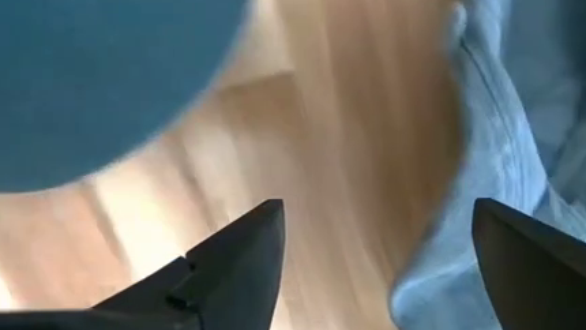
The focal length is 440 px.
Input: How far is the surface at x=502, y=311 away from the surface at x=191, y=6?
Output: 5.1 in
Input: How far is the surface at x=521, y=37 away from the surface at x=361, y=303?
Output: 5.8 in
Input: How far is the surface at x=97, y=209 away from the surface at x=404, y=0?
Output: 6.0 in
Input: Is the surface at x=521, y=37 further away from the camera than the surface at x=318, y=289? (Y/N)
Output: N
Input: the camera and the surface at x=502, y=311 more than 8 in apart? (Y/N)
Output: N
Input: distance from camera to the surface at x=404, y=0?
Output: 7.1 in
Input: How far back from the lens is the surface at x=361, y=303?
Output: 8.8 in
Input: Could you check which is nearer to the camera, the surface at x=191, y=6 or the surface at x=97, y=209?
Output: The surface at x=191, y=6
